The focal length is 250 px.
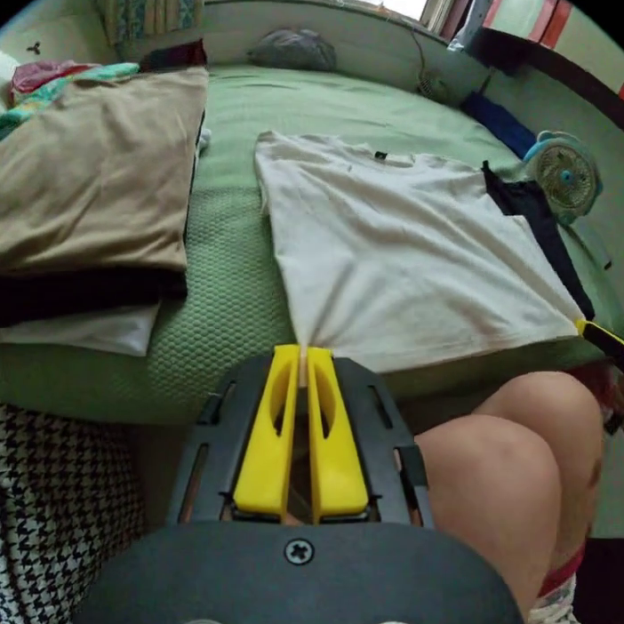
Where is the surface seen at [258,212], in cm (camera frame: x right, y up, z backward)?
(-6.8, 13.0, -31.3)

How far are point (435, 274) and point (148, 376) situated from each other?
0.36 meters

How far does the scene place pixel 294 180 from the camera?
341mm

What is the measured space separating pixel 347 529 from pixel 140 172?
32.1 centimetres

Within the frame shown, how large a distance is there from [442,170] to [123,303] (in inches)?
23.72

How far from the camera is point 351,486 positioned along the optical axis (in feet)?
0.19

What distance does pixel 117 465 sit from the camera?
1.266 ft

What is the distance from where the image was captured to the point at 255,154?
35.0 centimetres

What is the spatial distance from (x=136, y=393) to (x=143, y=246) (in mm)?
149

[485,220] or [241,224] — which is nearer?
[241,224]

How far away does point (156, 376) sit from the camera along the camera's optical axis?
0.22 m

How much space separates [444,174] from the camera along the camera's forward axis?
1.465 feet

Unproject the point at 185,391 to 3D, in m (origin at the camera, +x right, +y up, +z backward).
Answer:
(-0.131, -0.077, -0.227)

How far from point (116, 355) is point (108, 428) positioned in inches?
15.04

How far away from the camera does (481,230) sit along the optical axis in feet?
1.25

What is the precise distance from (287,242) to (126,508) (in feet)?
2.15

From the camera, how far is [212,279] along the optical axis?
0.859 feet

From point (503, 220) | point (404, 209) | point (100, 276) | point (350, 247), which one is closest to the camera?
point (100, 276)

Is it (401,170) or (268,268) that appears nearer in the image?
(268,268)

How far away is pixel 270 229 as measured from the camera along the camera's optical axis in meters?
0.30

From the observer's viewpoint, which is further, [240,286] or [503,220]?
[503,220]

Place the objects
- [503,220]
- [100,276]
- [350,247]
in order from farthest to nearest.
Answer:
[503,220], [350,247], [100,276]

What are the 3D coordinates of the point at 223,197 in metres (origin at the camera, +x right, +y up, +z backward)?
(-0.115, 0.157, -0.310)
